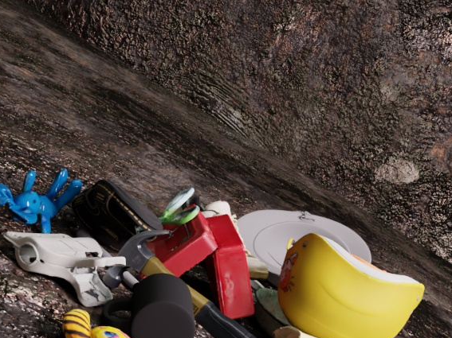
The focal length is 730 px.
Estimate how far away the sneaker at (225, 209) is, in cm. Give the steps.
Edges: (200, 197), (262, 279)
True size across the line of sight ≈ 18.5 cm
Size in pixels = √((262 - 200)² + (279 - 197)²) = 103 px
Depth = focal length × true size / size in pixels = 730 × 18.5 / 103 = 131.1 cm
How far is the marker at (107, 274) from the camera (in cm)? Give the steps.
Edges: (75, 233), (134, 286)
True size across the line of sight ≈ 11.6 cm
Size in pixels = √((134 - 75)² + (286 - 233)²) = 79 px
Depth = focal length × true size / size in pixels = 730 × 11.6 / 79 = 107.2 cm
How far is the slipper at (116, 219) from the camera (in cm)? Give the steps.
Edges: (100, 179), (159, 229)
True size across the line of sight ≈ 11.5 cm
Size in pixels = √((159 - 100)² + (229 - 179)²) = 77 px
Depth = focal length × true size / size in pixels = 730 × 11.5 / 77 = 109.0 cm
